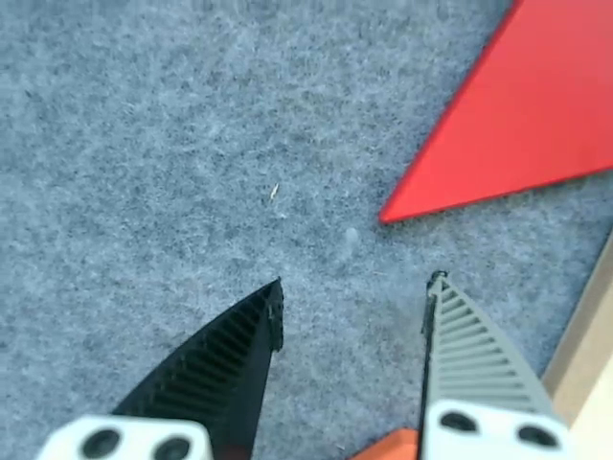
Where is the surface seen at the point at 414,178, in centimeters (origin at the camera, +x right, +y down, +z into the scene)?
(2.9, -1.4, 11.7)

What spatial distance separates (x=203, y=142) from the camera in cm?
12.7

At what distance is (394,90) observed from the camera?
0.393 ft

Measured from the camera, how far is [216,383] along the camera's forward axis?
3.59 inches

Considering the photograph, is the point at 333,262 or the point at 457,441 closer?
the point at 457,441

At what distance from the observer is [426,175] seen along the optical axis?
0.380 feet

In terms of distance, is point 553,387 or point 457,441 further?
point 553,387

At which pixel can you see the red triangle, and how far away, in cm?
(517,125), 11.1 cm

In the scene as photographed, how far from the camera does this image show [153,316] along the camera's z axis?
141mm

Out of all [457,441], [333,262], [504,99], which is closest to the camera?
[457,441]

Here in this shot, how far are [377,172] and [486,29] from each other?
46 mm

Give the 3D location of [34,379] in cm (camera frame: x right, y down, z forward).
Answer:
(-9.4, 5.1, 15.0)

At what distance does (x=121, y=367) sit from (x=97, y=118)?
0.267ft

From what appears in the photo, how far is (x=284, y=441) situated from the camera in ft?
0.485

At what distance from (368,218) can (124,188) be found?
7.4cm

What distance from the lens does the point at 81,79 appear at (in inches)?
4.98

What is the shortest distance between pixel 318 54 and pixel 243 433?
9.8 centimetres

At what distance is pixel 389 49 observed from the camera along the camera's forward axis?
118 millimetres
